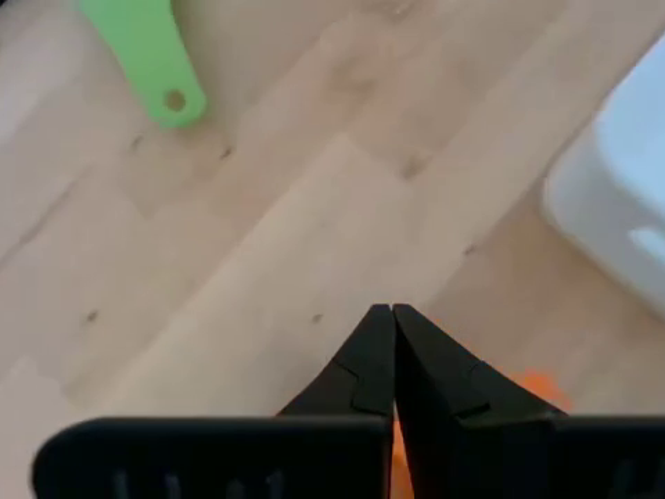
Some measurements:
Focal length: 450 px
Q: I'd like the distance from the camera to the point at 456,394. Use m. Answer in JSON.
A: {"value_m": 0.063}
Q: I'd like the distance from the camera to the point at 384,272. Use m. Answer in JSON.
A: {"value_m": 0.224}
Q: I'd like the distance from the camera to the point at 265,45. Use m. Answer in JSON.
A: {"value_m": 0.252}
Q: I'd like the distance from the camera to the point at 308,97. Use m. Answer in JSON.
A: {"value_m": 0.244}
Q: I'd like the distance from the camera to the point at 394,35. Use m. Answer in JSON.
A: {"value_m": 0.246}
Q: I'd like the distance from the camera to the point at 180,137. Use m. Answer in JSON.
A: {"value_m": 0.247}
